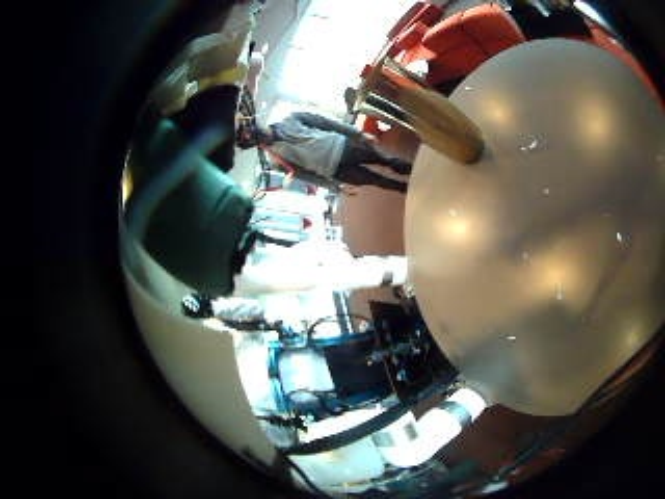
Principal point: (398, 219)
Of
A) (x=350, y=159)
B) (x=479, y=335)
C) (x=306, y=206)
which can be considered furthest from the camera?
(x=306, y=206)

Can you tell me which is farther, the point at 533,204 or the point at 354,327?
the point at 354,327

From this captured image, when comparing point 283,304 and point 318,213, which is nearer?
point 283,304

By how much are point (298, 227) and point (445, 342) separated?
4710 mm

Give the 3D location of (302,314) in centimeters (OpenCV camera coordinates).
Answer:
(-205.4, 201.8, 263.8)

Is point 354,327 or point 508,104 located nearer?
point 508,104

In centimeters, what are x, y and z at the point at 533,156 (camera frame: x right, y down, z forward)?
(25.3, -11.9, 22.3)

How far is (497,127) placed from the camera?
0.285m

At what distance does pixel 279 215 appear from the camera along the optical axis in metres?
3.766

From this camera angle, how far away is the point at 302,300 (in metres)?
2.805

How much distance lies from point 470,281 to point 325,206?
16.359 ft

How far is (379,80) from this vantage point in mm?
174

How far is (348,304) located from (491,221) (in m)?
3.331

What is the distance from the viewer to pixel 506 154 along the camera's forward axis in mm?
270

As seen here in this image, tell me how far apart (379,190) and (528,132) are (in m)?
2.251

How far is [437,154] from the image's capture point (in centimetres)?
43.7

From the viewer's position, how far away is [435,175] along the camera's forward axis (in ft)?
1.430

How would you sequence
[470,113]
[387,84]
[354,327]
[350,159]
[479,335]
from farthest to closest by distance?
[354,327] > [350,159] > [470,113] > [479,335] > [387,84]

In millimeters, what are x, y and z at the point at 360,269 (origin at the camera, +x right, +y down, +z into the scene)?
(-110, 140, 424)

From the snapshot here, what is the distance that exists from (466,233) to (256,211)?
17.540ft

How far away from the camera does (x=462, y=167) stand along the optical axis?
0.362 meters

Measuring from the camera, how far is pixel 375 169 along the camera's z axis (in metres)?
2.451

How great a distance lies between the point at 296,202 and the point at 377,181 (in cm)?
400.1
